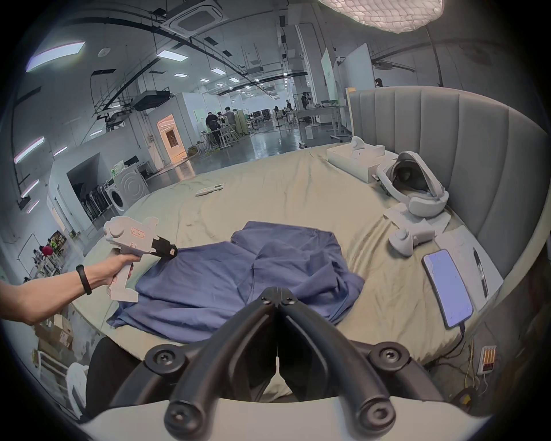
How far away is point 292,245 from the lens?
0.368 meters

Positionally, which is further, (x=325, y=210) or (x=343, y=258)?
(x=325, y=210)

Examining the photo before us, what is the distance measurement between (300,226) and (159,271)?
41.9 centimetres

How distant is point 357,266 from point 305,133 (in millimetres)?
3957

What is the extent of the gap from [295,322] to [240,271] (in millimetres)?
279

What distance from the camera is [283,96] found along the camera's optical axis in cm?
530.7

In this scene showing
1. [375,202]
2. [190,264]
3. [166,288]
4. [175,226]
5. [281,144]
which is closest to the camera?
[166,288]

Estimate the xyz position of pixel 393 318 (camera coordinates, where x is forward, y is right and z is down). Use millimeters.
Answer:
(188, 193, 160)

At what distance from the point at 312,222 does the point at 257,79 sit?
7292 mm

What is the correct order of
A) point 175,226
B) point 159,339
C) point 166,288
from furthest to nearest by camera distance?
point 175,226
point 166,288
point 159,339

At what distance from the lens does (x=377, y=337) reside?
0.176m

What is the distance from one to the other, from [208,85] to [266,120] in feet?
10.244

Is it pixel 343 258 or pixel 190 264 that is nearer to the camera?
pixel 343 258

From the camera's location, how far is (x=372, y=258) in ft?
0.951

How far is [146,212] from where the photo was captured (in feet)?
2.690

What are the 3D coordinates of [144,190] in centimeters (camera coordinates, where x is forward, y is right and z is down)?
(232.7, -239.0, -55.9)

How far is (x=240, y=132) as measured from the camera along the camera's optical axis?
5.680 m

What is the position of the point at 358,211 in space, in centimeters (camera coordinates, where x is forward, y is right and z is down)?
(41.1, 22.8, -2.5)

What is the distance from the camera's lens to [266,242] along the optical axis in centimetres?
38.7

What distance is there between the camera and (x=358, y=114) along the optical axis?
2.462ft

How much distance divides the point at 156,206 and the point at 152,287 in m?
0.701

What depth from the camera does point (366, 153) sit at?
0.545 m
